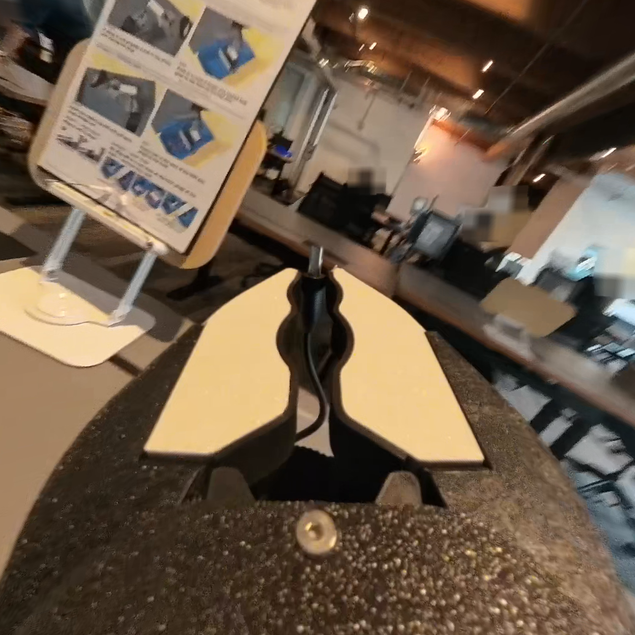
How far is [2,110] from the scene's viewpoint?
342.5cm

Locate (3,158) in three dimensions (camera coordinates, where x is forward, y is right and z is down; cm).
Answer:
(264.6, -257.6, -131.2)

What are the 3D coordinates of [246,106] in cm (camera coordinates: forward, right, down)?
(43.4, -9.6, -28.5)

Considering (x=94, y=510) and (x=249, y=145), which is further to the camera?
(x=249, y=145)

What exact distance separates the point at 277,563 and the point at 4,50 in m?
3.996

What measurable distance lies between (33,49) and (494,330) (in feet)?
14.020

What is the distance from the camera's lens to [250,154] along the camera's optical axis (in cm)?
44.2

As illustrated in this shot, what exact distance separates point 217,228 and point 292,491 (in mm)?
344

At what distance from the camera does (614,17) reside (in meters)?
3.040

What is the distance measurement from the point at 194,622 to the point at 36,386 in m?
0.475

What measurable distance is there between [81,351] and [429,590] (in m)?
0.535

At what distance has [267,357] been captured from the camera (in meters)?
0.086

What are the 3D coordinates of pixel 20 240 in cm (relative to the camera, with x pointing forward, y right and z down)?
(60.3, -54.6, -14.3)

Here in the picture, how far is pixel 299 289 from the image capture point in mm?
119

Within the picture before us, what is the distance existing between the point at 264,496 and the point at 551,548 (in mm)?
371

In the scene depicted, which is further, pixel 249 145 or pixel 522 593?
pixel 249 145

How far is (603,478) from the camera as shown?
2.218 m

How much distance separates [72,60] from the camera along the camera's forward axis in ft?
1.533

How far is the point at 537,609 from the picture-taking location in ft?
0.154

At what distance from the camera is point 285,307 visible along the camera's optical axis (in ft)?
0.342
